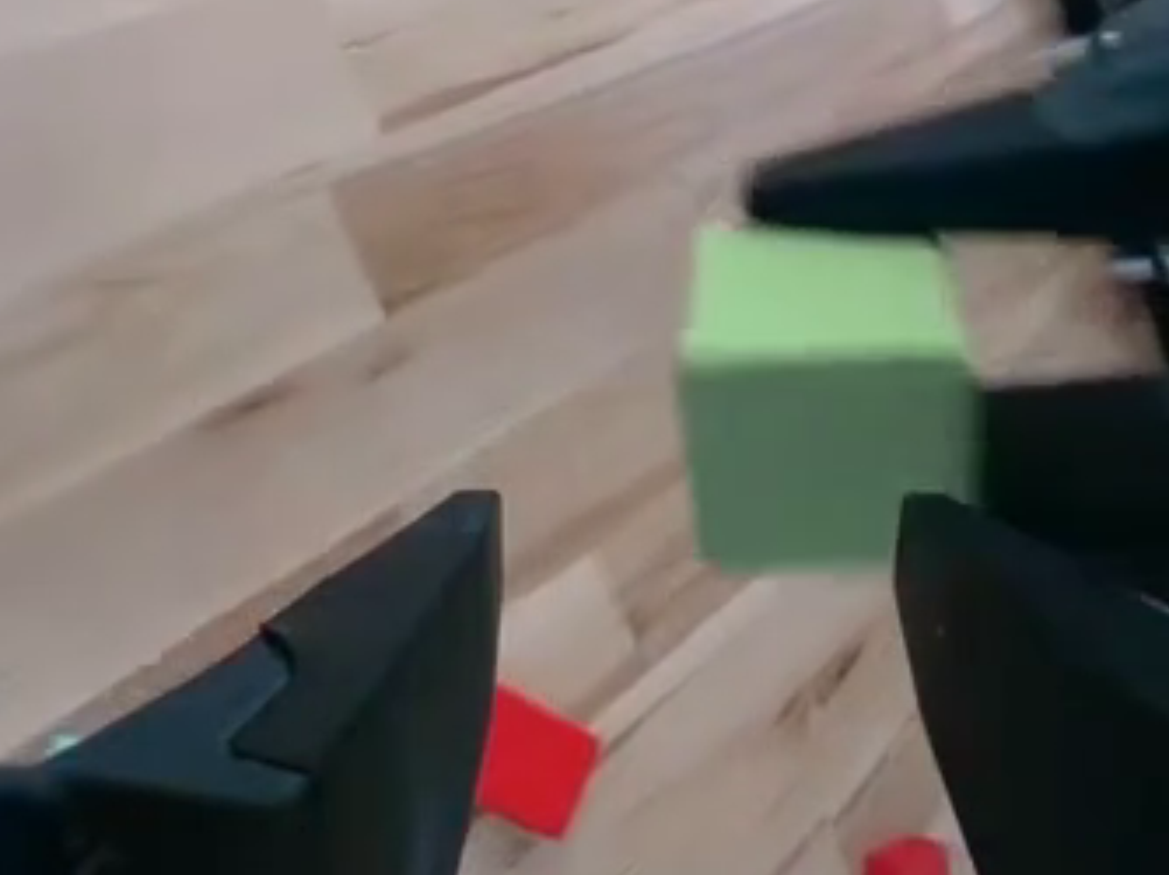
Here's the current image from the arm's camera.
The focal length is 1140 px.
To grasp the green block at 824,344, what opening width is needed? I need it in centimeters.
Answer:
Around 3.1 centimeters across.
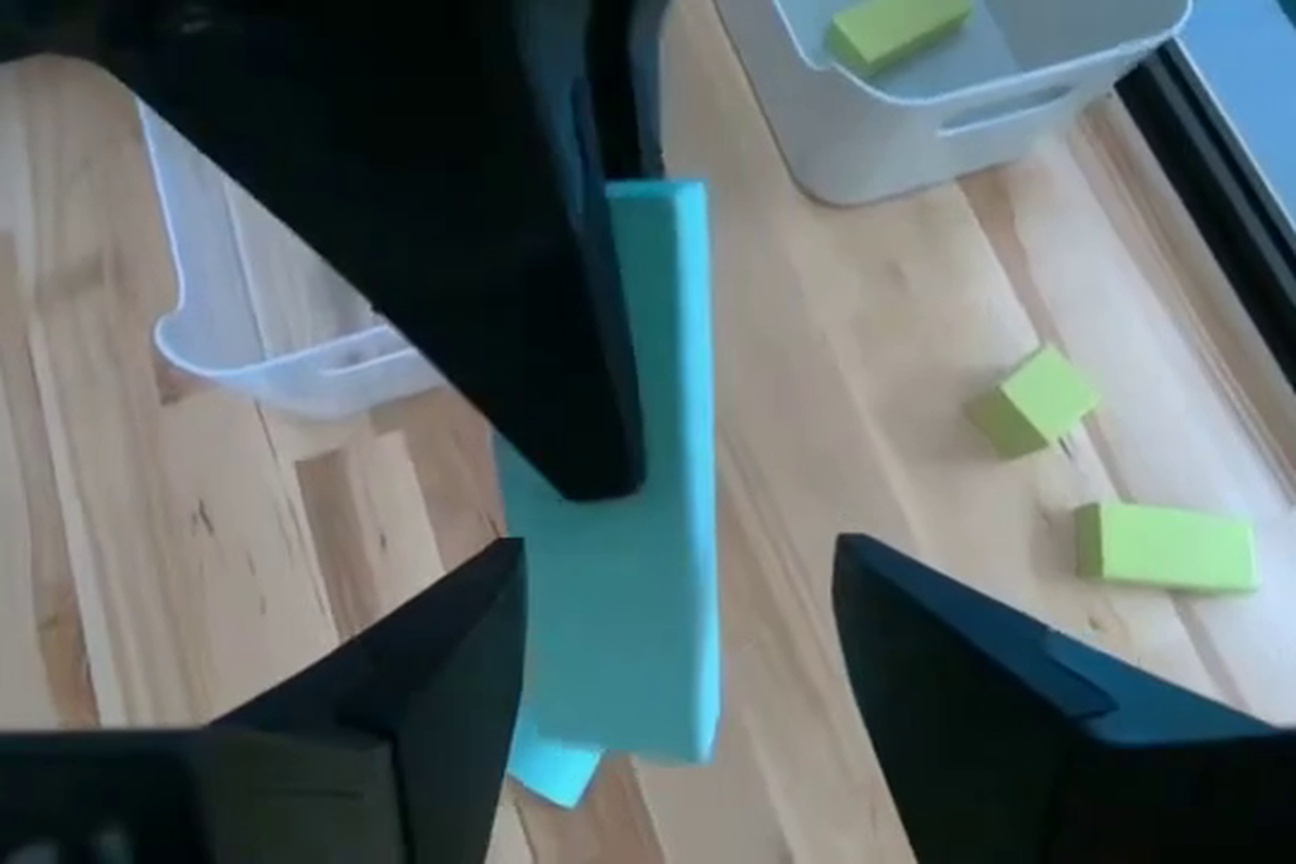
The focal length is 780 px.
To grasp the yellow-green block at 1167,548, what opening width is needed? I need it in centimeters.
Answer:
Around 3.0 centimeters across.
